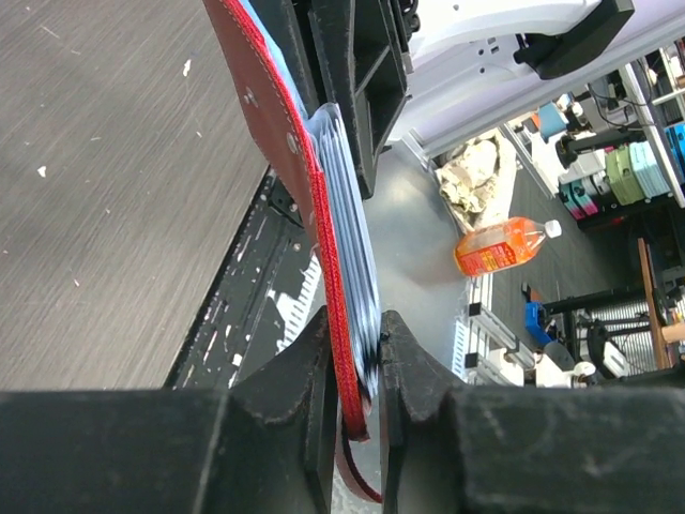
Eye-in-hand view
- Which lies at a shorter distance from the camera: point [549, 85] or point [629, 359]?
- Point [549, 85]
- Checking: how far is point [608, 159] from my camera right now?
- 4.45 m
- Is the camera more than 7 m away from point [624, 271]? (yes/no)
- No
